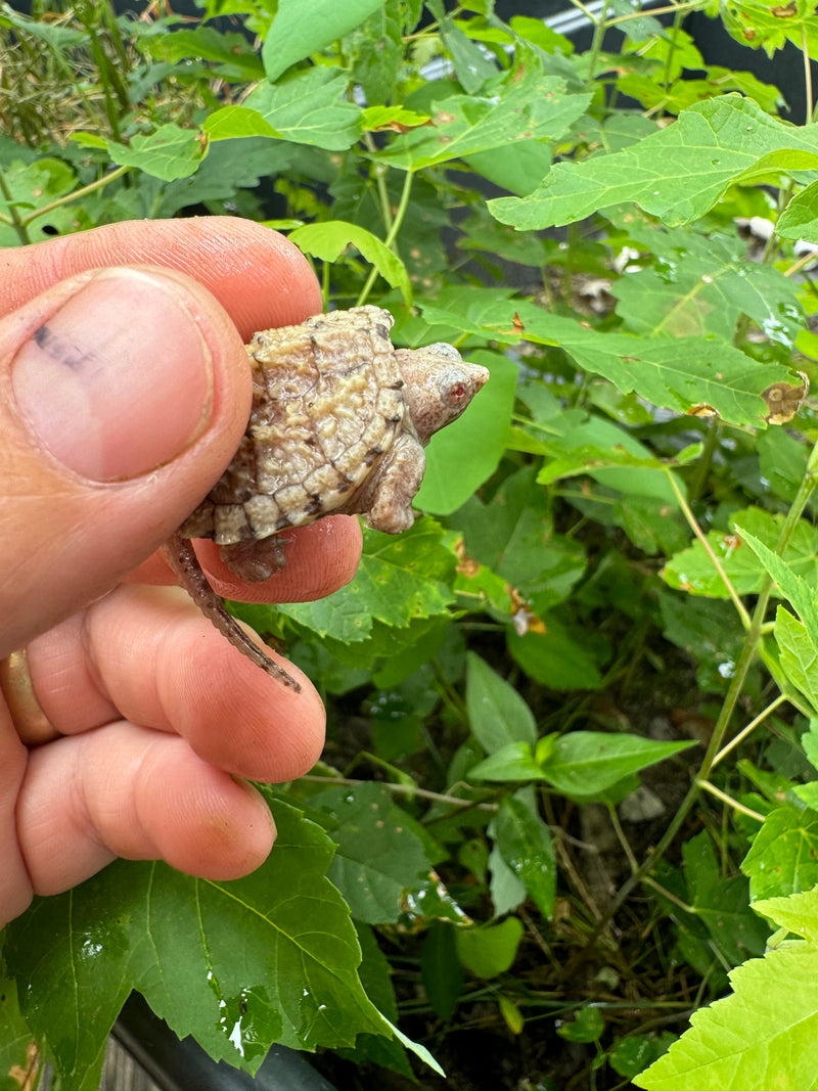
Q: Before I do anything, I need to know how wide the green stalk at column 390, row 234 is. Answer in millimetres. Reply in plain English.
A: The physical width of the green stalk at column 390, row 234 comes out to 2 millimeters.
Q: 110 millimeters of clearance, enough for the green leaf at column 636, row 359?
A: Yes
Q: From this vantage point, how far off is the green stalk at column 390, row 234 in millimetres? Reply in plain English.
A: The camera is separated from the green stalk at column 390, row 234 by 210 millimeters.
